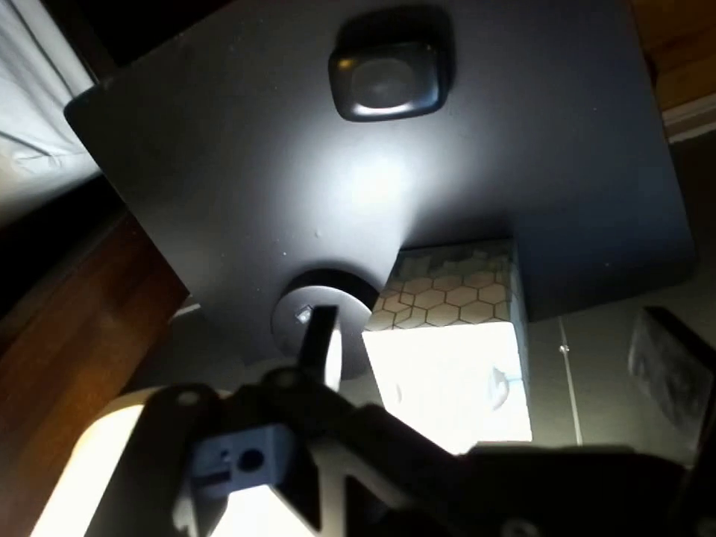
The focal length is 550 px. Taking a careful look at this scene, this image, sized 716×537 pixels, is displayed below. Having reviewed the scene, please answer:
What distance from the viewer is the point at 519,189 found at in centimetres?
45.6

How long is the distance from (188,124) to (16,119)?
0.268 m

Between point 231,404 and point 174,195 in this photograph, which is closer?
point 231,404

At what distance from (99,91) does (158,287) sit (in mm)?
220

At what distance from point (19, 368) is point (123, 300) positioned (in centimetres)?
12.7

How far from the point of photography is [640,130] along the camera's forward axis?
0.410m

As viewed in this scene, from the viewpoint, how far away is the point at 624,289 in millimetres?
480

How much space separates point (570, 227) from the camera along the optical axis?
0.462 metres

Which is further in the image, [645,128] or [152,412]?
[645,128]

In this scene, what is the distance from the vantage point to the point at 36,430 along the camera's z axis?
1.540 ft

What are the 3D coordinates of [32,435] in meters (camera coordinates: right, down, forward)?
(-0.270, 0.139, 0.465)

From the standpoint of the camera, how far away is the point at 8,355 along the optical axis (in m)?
0.466

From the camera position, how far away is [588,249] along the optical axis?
46.9cm

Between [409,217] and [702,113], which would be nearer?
[409,217]

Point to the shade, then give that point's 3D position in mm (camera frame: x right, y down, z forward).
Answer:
(95, 463), at (-144, 108, 307)

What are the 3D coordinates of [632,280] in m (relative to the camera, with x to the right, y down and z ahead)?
(0.242, 0.011, 0.474)

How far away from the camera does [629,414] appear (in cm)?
54.1

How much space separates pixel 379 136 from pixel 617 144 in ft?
0.622
